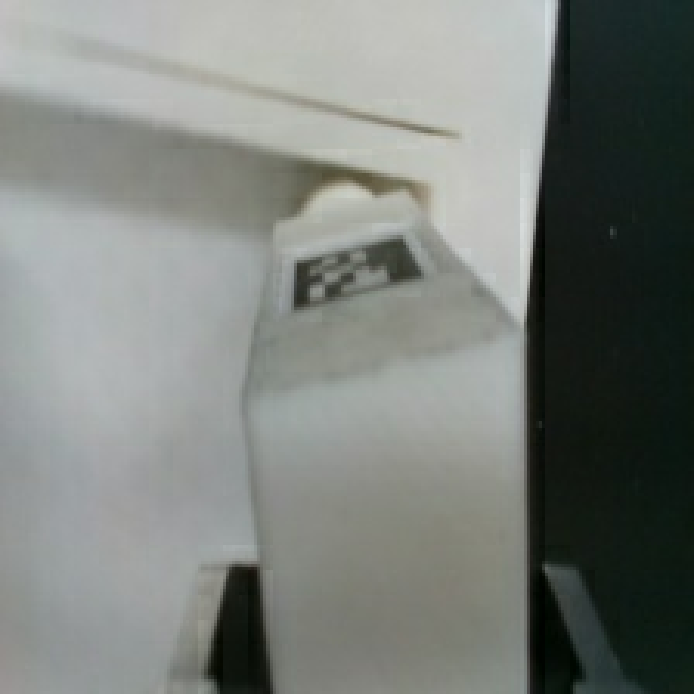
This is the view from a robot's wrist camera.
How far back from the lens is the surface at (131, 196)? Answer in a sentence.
The camera is separated from the surface at (131, 196) by 14.0 centimetres.
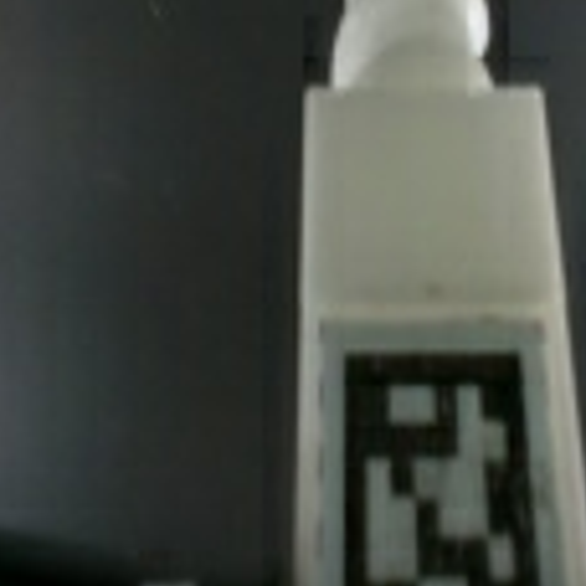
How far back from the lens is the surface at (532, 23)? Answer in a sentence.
The camera is separated from the surface at (532, 23) by 24.3 centimetres.
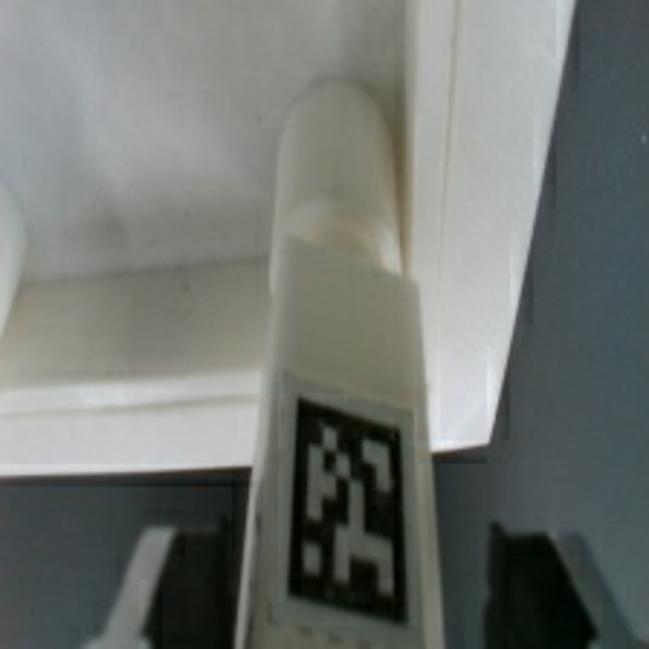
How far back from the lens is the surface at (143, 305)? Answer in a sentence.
The camera is separated from the surface at (143, 305) by 14.8 centimetres.
